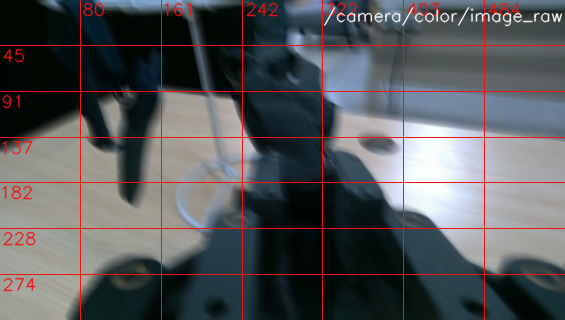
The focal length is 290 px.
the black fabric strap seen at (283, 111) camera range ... 11.6 cm
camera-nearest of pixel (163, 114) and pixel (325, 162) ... Pixel (325, 162)
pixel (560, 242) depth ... 26.3 cm
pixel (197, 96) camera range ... 58.5 cm
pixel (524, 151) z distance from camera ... 37.5 cm
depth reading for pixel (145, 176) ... 37.7 cm
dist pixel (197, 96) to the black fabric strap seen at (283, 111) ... 51.1 cm
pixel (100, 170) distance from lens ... 39.4 cm
